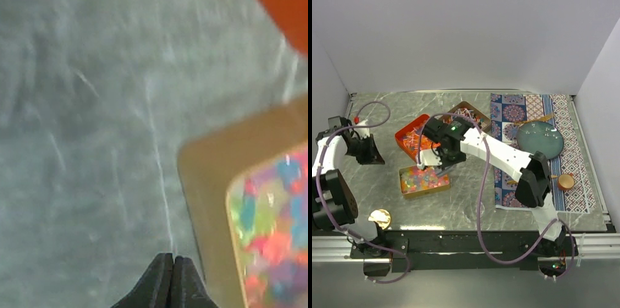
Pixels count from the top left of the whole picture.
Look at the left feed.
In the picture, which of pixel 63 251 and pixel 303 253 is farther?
pixel 303 253

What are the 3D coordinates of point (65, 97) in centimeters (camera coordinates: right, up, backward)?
(-3.8, 2.4, -21.7)

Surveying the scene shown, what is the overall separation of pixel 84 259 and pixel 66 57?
10.1 cm

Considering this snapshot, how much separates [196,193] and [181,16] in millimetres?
84

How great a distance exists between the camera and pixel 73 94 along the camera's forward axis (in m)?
0.218

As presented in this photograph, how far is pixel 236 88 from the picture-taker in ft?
0.815

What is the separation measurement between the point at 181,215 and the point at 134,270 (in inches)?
1.57

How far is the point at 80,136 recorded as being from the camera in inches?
8.84

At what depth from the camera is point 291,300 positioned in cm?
30.1

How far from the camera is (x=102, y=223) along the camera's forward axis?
0.244 metres

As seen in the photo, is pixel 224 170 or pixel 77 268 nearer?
pixel 224 170

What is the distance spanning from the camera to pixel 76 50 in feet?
0.695

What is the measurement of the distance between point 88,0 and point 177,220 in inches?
4.70

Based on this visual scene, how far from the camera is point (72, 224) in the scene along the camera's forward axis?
0.238 meters

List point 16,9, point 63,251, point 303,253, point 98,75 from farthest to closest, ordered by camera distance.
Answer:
1. point 303,253
2. point 63,251
3. point 98,75
4. point 16,9

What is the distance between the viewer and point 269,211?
277 mm

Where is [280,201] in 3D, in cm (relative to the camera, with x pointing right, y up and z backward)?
(7.5, -2.8, -27.8)
